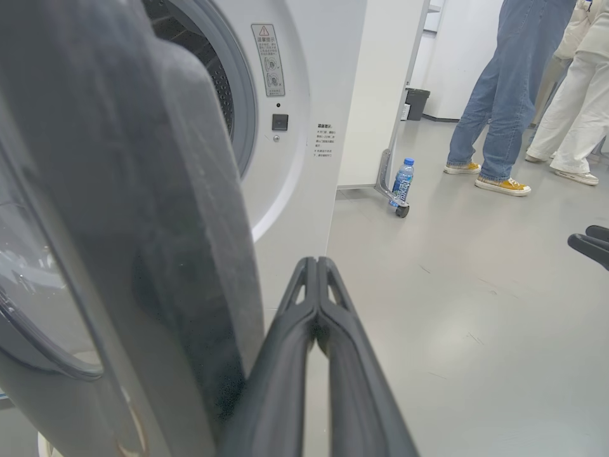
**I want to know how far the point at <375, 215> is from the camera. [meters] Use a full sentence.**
In this image, the depth of the point at <375, 215> is roughly 1.217 m.

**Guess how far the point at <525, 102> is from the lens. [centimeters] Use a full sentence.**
The estimated depth of the point at <525, 102> from the camera is 140.8 cm.

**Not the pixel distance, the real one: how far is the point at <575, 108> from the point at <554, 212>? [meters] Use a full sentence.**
A straight line from the point at <575, 108> to the point at <554, 212> would be 1.038 m long.

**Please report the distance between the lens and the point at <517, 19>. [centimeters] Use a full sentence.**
Looking through the camera, the point at <517, 19> is about 129.4 cm away.

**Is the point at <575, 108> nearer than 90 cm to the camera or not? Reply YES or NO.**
NO.

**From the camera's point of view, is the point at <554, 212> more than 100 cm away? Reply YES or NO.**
YES.

